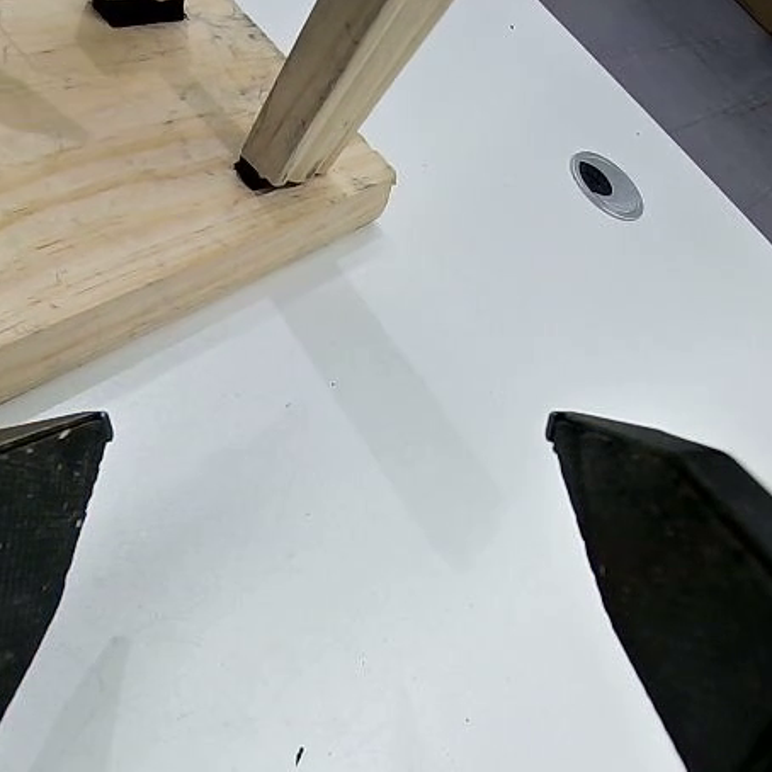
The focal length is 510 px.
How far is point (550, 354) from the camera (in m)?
0.266
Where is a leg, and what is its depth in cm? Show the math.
Position in the image: (380, 5)
Edge pixels: (304, 26), (386, 86)
Apparent size = √((386 − 304)² + (86 − 26)²) = 102 px
Real size ≈ 3.2 cm
Distance = focal length × real size / apparent size = 510 × 3.2 / 102 = 16.0 cm
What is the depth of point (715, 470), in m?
0.061
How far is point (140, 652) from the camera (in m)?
0.152
